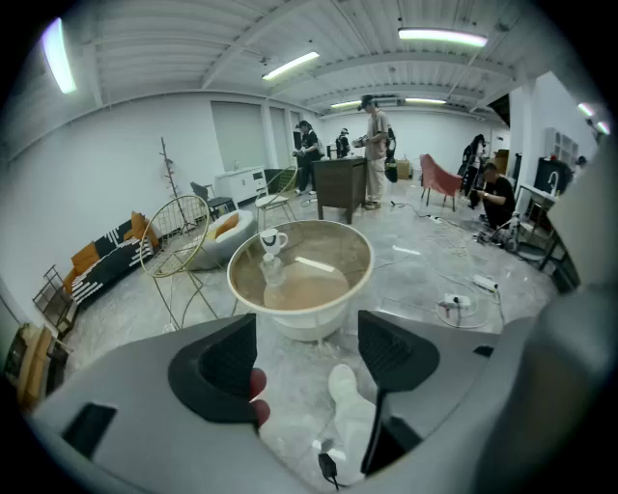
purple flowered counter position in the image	Not in the image.
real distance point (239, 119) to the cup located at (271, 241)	14.1 feet.
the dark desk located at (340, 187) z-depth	5.2 feet.
